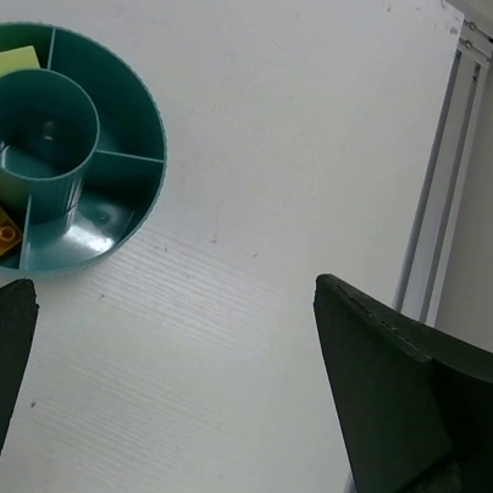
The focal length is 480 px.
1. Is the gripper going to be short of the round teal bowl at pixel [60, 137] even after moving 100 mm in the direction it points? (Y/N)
Y
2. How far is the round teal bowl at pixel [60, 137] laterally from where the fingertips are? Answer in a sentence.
The off-center distance of the round teal bowl at pixel [60, 137] from the gripper centerline is 8.1 cm left.
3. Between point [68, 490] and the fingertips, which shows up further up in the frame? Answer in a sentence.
In the frame, the fingertips appear further up.
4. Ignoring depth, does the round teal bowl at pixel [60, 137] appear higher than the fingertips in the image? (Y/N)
Y.
